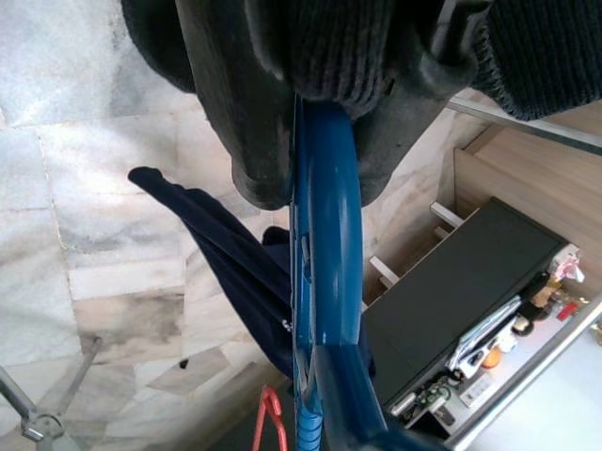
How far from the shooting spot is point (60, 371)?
41.44 inches

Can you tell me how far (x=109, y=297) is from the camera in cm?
102.4

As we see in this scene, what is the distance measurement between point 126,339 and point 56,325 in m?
0.207

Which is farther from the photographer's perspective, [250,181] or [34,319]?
[34,319]

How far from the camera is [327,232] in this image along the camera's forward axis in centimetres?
6.4

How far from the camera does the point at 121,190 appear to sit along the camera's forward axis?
90.1 cm

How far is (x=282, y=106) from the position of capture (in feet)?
0.215

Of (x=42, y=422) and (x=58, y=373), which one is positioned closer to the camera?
(x=42, y=422)

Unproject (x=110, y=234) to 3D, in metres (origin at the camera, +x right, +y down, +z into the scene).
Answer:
(-0.485, 0.006, 0.943)

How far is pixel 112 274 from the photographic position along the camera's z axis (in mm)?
996

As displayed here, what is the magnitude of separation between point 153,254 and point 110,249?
112 mm

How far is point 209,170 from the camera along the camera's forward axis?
39.57 inches

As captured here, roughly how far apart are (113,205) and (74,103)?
0.253 m

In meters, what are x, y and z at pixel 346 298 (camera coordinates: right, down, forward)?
(0.008, 0.011, 0.065)

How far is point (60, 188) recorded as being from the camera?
82.4cm

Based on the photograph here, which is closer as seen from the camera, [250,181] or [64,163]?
[250,181]

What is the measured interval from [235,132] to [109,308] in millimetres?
1131

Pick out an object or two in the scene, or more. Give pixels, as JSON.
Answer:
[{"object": "hanger", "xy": [319, 282]}]
